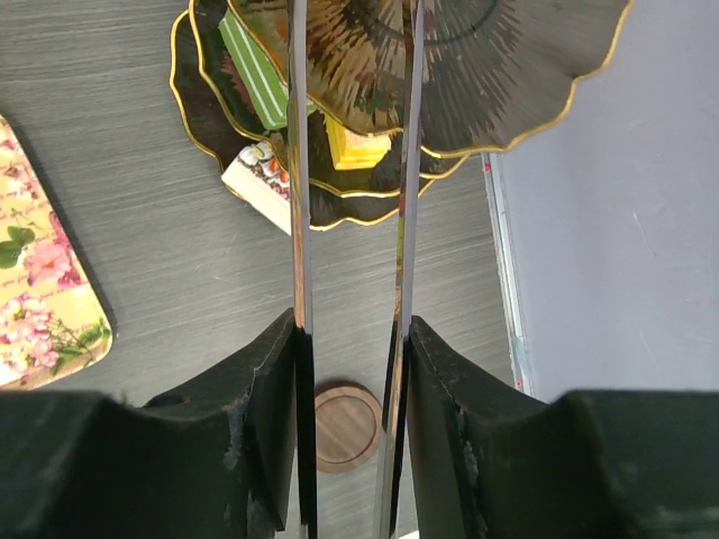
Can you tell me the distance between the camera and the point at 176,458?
0.167ft

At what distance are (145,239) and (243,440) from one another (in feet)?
1.138

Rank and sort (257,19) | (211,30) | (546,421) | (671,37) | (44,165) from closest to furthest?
(546,421)
(257,19)
(211,30)
(671,37)
(44,165)

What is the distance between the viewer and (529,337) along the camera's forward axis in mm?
539

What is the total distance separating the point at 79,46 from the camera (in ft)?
1.126

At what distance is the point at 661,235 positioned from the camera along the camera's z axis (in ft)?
1.113

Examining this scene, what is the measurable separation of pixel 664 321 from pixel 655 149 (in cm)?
13.8

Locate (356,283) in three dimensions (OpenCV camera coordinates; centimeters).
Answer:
(-0.4, 1.4, 42.9)

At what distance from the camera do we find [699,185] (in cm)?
30.3

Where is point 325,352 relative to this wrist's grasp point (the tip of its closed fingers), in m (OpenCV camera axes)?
(-0.032, 0.063, 0.278)

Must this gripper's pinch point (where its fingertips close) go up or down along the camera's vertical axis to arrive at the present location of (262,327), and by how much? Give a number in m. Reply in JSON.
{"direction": "down", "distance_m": 0.036}

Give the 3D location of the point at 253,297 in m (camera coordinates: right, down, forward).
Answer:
(-0.099, 0.026, 0.402)

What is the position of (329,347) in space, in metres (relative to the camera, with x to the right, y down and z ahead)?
(-0.031, 0.076, 0.428)

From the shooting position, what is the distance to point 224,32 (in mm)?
245

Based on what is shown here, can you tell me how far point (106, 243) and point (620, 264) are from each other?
1.444 feet

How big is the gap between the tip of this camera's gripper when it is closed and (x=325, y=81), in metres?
0.085

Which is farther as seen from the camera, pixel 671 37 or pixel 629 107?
pixel 629 107

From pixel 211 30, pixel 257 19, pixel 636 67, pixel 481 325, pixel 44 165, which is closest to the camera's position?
pixel 257 19

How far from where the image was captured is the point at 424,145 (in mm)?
165

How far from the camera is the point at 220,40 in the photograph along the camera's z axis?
24.7 cm

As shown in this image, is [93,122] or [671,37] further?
[93,122]

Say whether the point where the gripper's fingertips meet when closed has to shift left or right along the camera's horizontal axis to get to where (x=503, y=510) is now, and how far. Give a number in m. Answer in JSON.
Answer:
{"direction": "right", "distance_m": 0.021}

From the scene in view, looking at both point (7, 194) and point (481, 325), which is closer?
point (7, 194)

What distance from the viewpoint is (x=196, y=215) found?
0.380 m

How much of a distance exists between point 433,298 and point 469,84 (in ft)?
0.979

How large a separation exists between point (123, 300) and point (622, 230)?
1.407 ft

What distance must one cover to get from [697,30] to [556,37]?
17.5cm
